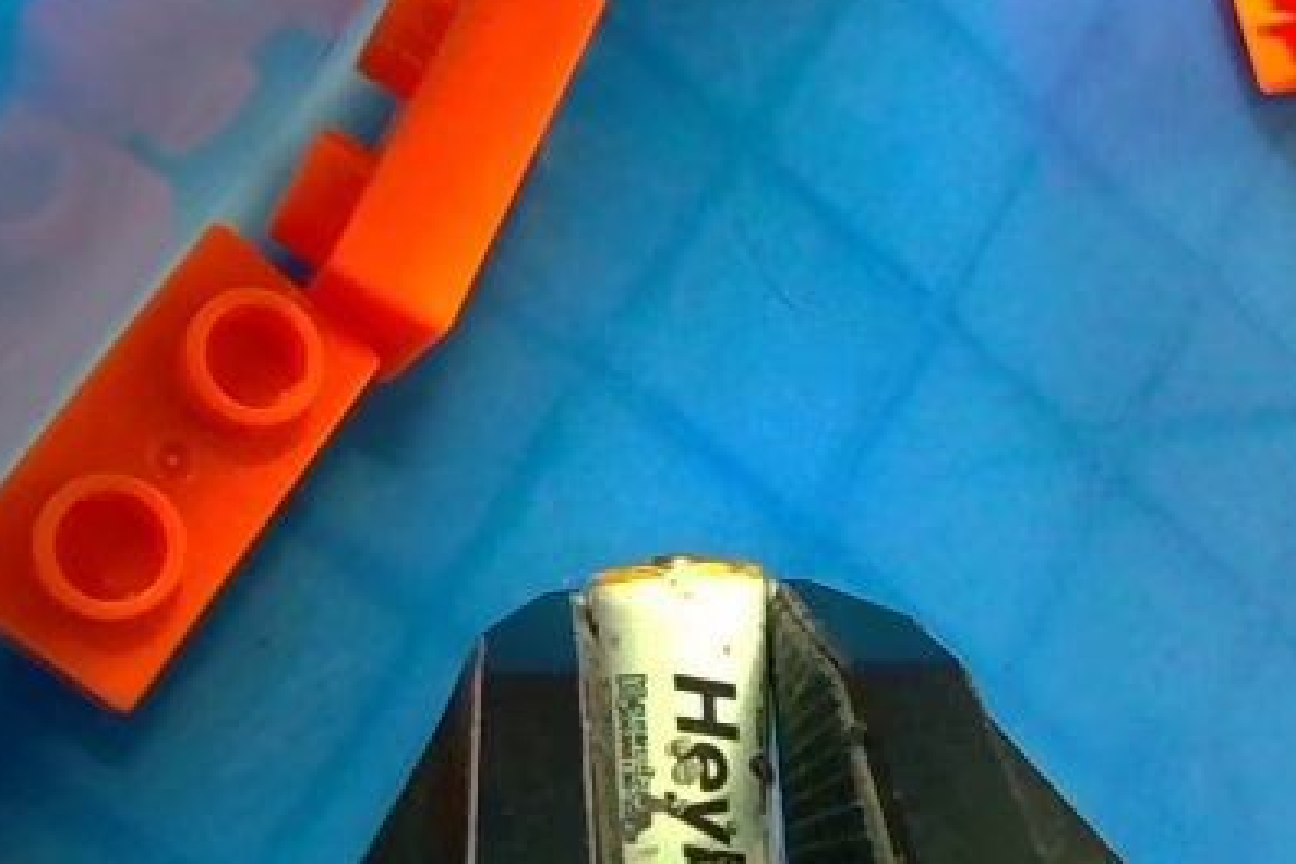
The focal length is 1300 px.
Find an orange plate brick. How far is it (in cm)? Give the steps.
Pixel: (96, 554)
Edges: (26, 646), (302, 301)
Apparent size = √((302 − 26)² + (646 − 301)²) = 442 px
Actual size ≈ 3.1 cm
Depth = focal length × actual size / apparent size = 1300 × 3.1 / 442 = 9.1 cm
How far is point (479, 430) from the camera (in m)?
0.113
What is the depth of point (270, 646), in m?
0.104
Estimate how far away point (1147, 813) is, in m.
0.133
